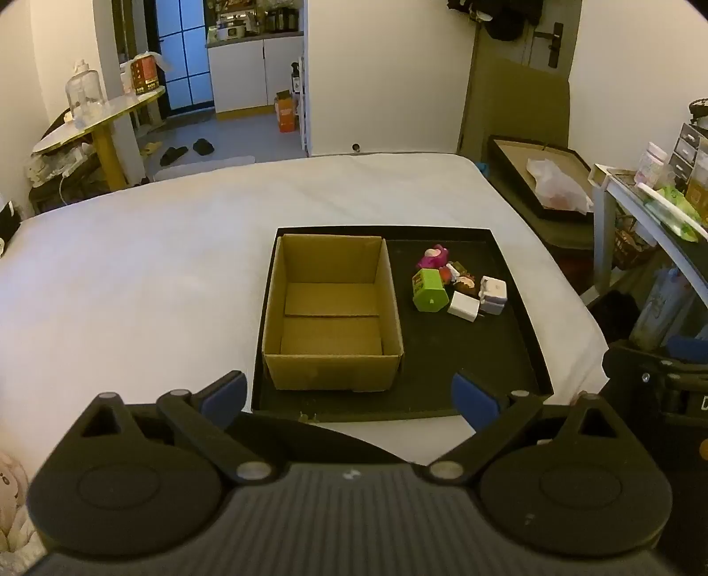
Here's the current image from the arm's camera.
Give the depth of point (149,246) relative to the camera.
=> 600 millimetres
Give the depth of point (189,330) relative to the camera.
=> 460 millimetres
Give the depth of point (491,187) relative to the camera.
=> 757 millimetres
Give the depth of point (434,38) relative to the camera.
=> 1270 millimetres
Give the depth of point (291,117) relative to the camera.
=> 2053 millimetres
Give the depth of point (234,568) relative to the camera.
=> 34 millimetres
